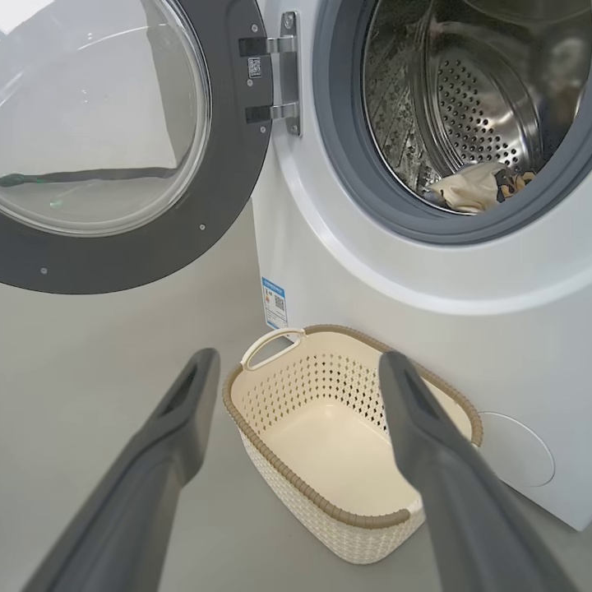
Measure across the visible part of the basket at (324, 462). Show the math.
Physical size ≈ 27.8 cm
Opposite edges: (296, 328), (345, 560)
Size in the image = √((345 - 296)² + (560 - 328)²) = 237 px
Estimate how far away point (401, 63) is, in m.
0.624
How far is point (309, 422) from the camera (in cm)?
60.3
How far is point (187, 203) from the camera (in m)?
0.499
